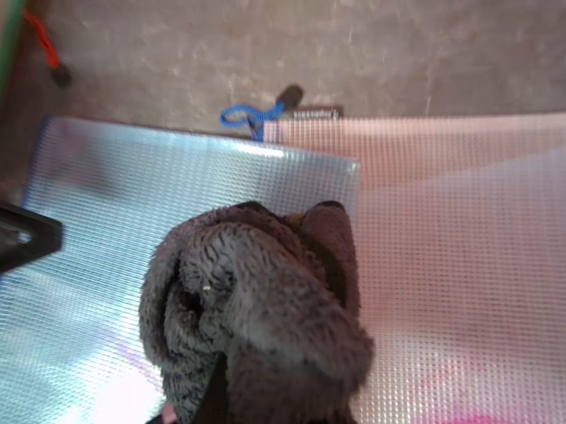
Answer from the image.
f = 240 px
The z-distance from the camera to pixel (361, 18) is 18cm.
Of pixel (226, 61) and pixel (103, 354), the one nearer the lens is pixel (103, 354).
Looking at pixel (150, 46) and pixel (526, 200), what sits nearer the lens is pixel (526, 200).
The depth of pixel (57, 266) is 16cm.
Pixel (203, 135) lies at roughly 17cm from the camera.
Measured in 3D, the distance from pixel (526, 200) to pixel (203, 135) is 21cm.
